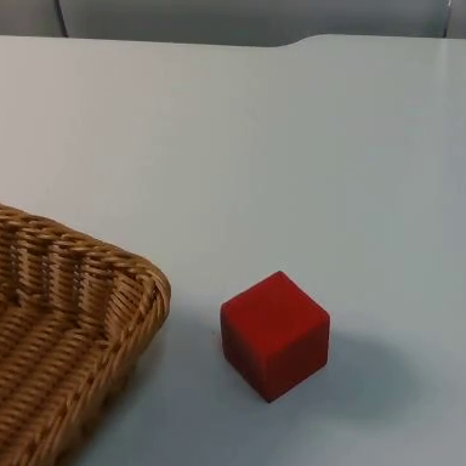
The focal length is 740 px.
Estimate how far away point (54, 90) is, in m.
0.701
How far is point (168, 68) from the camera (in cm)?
72.7
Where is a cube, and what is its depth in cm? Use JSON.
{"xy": [276, 335], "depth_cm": 44.1}
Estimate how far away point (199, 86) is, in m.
0.707
